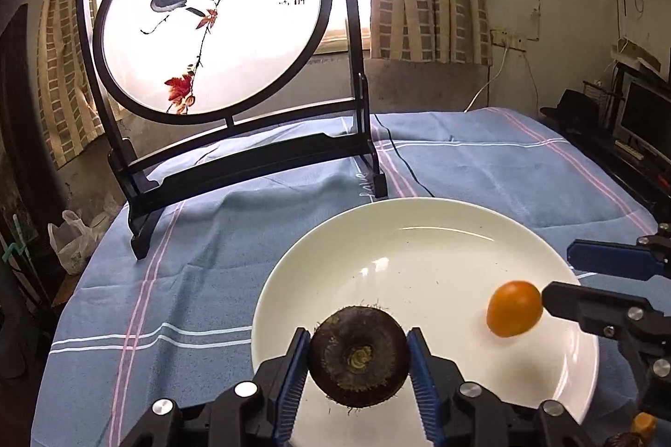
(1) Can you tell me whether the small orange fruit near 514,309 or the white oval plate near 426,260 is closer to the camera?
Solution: the small orange fruit
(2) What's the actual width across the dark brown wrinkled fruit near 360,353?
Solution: I'd estimate 4.1 cm.
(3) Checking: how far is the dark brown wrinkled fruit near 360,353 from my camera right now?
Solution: Its depth is about 10.9 cm.
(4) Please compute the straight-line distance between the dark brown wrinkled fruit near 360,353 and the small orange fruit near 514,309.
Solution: They're about 11.2 cm apart.
